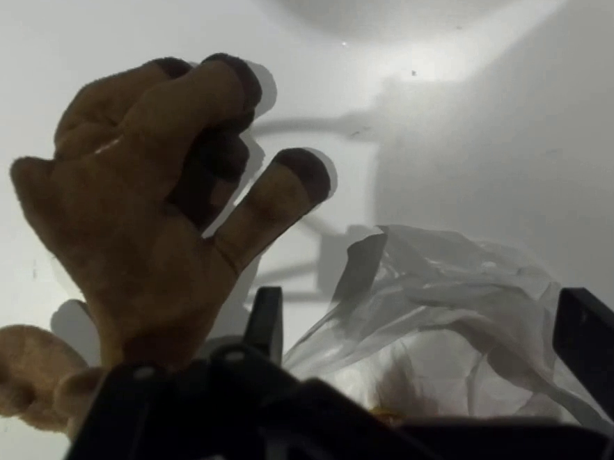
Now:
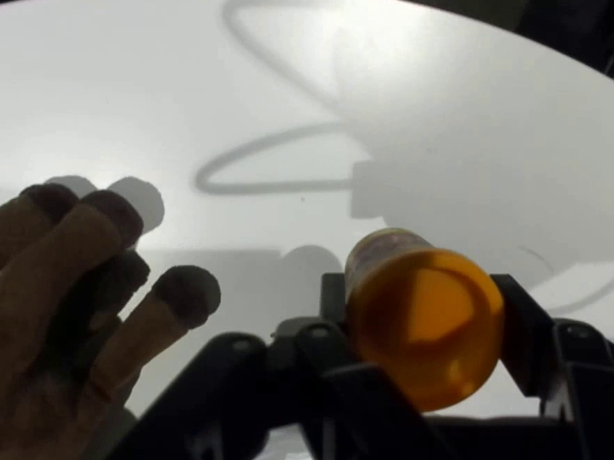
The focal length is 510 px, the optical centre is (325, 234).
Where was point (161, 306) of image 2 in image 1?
[285, 171]
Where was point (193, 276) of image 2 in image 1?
[308, 157]
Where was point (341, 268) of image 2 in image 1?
[459, 144]
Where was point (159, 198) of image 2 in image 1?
[271, 79]
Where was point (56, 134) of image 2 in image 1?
[173, 23]
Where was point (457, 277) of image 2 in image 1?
moved
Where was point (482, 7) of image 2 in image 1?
hidden
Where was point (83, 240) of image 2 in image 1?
[213, 82]
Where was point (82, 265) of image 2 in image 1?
[212, 106]
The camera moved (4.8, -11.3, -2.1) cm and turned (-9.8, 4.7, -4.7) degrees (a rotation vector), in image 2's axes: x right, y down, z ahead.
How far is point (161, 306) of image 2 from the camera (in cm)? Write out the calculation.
Match in image 1: (285, 171)
Lens distortion: small
Corrected for the turn = (285, 171) rotated by (9.8, -4.7, 4.7) degrees = (249, 74)
Disparity in y = 74 - 306 = -232 px
Pixels from centre = 74 - 234 = -160 px
Depth = (focal length × move down - pixels from centre × move ahead) / disparity = (510 × (-11.3) - (-160) × (-2.1)) / (-232) = (-5763 - 336) / (-232) = -6099 / (-232) = 26.3 cm
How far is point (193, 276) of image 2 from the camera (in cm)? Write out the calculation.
Match in image 1: (308, 157)
Lens distortion: small
Corrected for the turn = (308, 157) rotated by (9.8, -4.7, 4.7) degrees = (275, 61)
Disparity in y = 61 - 276 = -215 px
Pixels from centre = 61 - 234 = -173 px
Depth = (focal length × move down - pixels from centre × move ahead) / disparity = (510 × (-11.3) - (-173) × (-2.1)) / (-215) = (-5763 - 363.3) / (-215) = -6126.3 / (-215) = 28.5 cm
